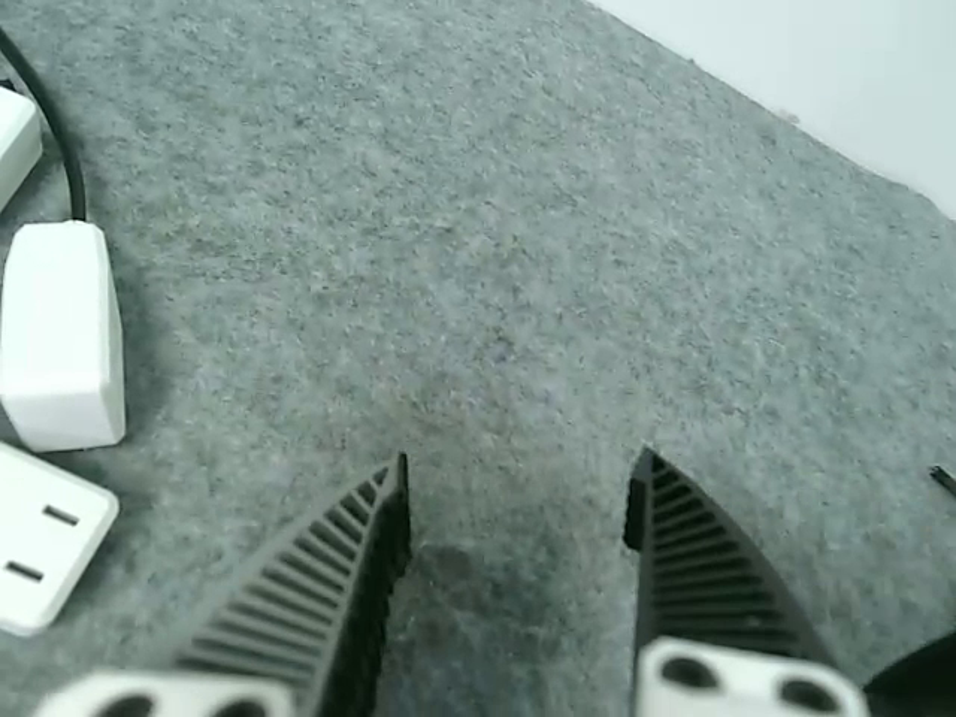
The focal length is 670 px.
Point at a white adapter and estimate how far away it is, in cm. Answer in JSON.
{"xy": [61, 329], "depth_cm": 14.7}
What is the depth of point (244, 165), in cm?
22.9
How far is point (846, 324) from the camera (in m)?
0.347
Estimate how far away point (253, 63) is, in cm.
25.3
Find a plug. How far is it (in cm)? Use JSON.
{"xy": [21, 148], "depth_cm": 17.9}
